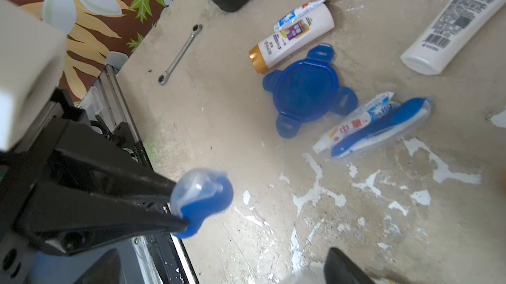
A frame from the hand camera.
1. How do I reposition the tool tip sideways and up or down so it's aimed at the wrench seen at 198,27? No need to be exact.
Left by 2 in, up by 2 in
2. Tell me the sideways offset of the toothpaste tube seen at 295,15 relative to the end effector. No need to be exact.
Right by 4 in
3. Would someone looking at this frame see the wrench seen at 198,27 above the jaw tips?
Yes
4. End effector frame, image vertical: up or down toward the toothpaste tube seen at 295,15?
Up
